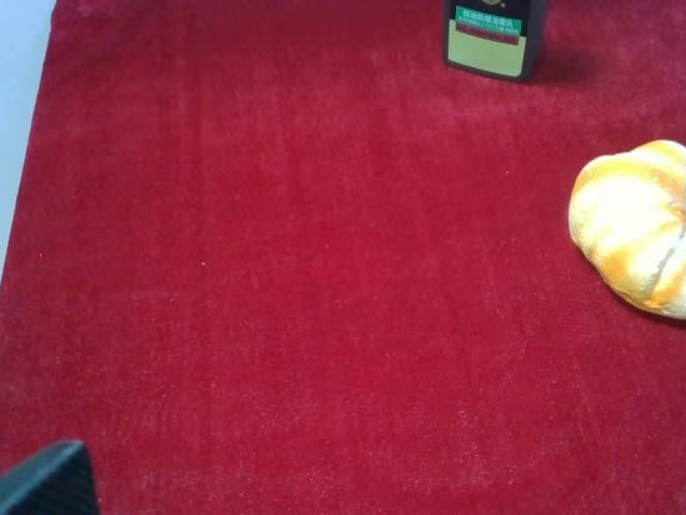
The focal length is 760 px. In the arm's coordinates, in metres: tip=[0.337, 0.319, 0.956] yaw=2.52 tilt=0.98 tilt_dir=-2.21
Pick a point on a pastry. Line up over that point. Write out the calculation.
Pastry: pixel (667, 229)
Going straight down, the gripper lands: below the picture
Error right in the picture ≈ 0.151 m
Error up in the picture ≈ 0.209 m
Picture right, in the arm's axes = (cos(yaw), sin(yaw)) = (cos(2.52), sin(2.52)) = (-0.813, 0.582)
Picture up, in the arm's axes = (-sin(yaw), cos(yaw)) = (-0.582, -0.813)
Move = error right · picture right + error up · picture up = 0.151 · (-0.813, 0.582) + 0.209 · (-0.582, -0.813) = (-0.244, -0.082) m
New position = tip + move = (0.337, 0.319) + (-0.244, -0.082) = (0.093, 0.237) m
Distance to move = √((-0.244)² + (-0.082)²) = 0.257 m
Lined up before moving (within 0.02 m)? 0.257 ≥ 0.02, so no
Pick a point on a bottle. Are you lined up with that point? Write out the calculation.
Bottle: pixel (490, 36)
Going straight down, the gripper lands: below the picture
Error right in the picture ≈ 0.072 m
Error up in the picture ≈ 0.377 m
Picture right, in the arm's axes = (cos(yaw), sin(yaw)) = (cos(2.52), sin(2.52)) = (-0.813, 0.582)
Picture up, in the arm's axes = (-sin(yaw), cos(yaw)) = (-0.582, -0.813)
Move = error right · picture right + error up · picture up = 0.072 · (-0.813, 0.582) + 0.377 · (-0.582, -0.813) = (-0.278, -0.265) m
New position = tip + move = (0.337, 0.319) + (-0.278, -0.265) = (0.059, 0.054) m
Distance to move = √((-0.278)² + (-0.265)²) = 0.384 m
Lined up (within 0.02 m)? 0.384 ≥ 0.02, so no
